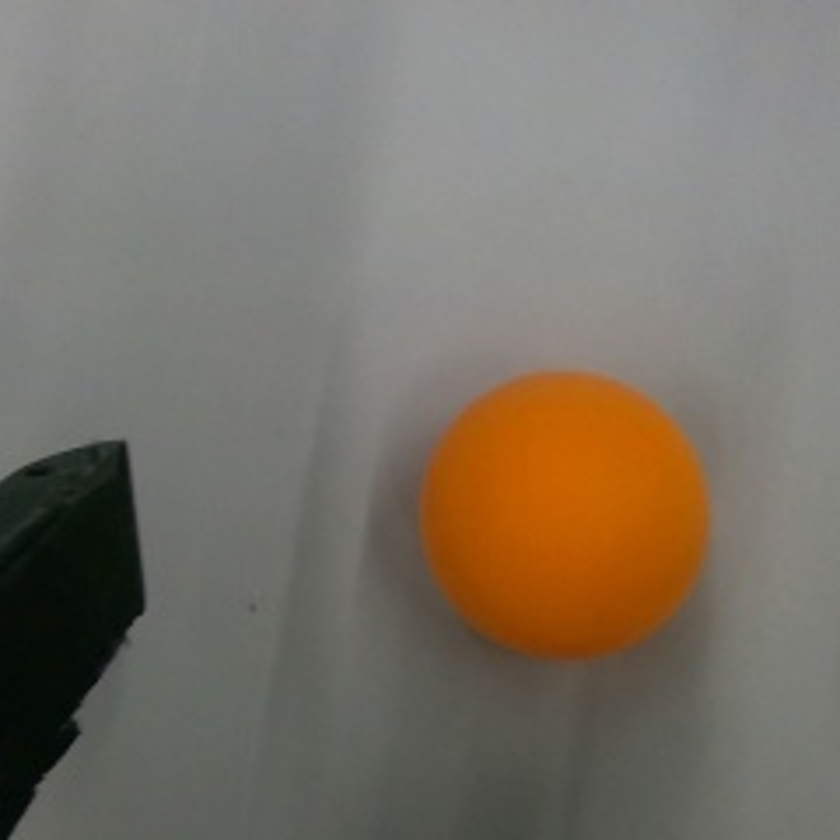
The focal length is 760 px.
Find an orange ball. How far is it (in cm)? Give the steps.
Position in the image: (568, 512)
Endpoints: (421, 516), (708, 516)
Size in the image = 708 - 421 = 287 px
True size ≈ 3.8 cm
Distance from the camera = focal length · true size / size in the image = 760 · 3.8 / 287 = 10.1 cm
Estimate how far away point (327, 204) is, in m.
0.139
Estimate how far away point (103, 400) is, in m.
0.140
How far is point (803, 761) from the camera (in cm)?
12.7
